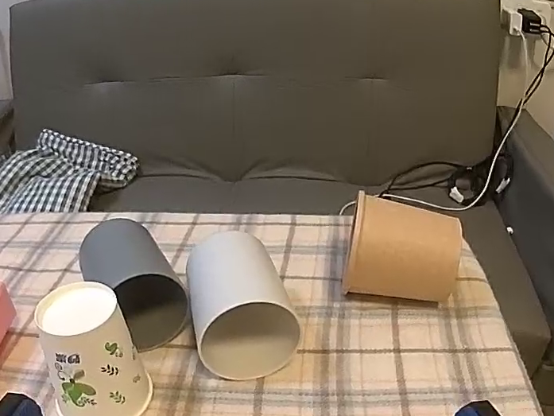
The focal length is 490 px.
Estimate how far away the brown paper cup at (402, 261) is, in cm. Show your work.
True span ~ 7.3 cm
Opposite edges: (396, 297), (412, 206)
Span in the image = sqrt((412 - 396)**2 + (297 - 206)**2) = 92 px
Depth = focal length * true span / span in the image = 490 * 7.3 / 92 = 38.9 cm
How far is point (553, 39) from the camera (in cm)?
82.1
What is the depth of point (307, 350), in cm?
35.5
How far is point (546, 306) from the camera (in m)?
0.682
